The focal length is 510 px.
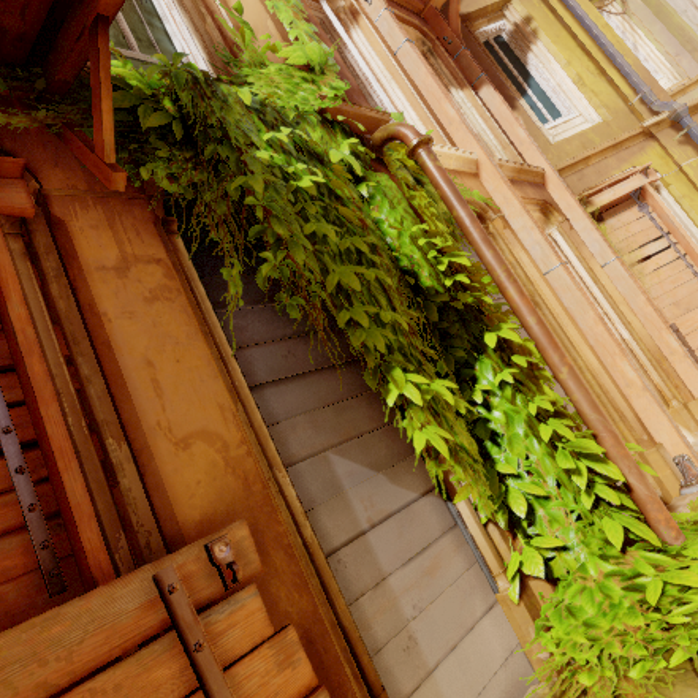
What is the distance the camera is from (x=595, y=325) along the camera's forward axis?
6009mm

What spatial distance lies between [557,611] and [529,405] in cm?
134

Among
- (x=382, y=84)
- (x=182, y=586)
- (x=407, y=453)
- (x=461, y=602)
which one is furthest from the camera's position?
(x=382, y=84)

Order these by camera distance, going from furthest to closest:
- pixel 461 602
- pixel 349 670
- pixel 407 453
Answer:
pixel 407 453, pixel 461 602, pixel 349 670

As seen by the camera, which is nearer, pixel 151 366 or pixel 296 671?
pixel 296 671

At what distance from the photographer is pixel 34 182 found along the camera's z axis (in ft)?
9.00

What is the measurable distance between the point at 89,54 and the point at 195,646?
2727mm

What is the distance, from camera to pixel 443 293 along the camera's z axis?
13.5 feet

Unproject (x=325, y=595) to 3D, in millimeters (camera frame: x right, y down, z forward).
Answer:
(-126, 1277, 2675)

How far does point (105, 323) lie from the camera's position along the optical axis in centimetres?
255

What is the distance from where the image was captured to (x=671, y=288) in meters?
8.09

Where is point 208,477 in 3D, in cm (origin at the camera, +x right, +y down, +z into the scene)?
(-69, 62, 248)

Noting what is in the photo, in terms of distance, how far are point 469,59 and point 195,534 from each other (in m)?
9.19

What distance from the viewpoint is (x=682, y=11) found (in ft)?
39.6

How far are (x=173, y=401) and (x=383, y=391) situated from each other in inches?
48.6

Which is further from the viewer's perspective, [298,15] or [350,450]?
[298,15]

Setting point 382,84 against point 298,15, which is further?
point 382,84

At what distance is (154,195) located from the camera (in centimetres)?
333

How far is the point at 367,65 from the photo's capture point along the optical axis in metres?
7.17

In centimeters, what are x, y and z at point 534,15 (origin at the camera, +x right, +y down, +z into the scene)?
(356, -645, 959)

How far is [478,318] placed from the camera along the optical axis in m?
4.12

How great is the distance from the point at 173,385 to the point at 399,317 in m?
1.55

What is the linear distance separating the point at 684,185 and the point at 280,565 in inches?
360
